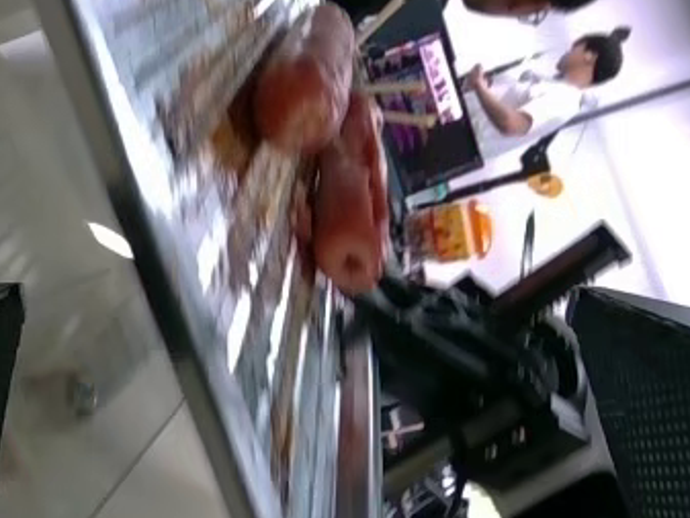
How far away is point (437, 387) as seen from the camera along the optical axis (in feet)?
0.815

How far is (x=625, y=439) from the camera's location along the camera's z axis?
0.308ft

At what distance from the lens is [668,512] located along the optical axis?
0.084m

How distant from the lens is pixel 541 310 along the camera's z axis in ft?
0.894
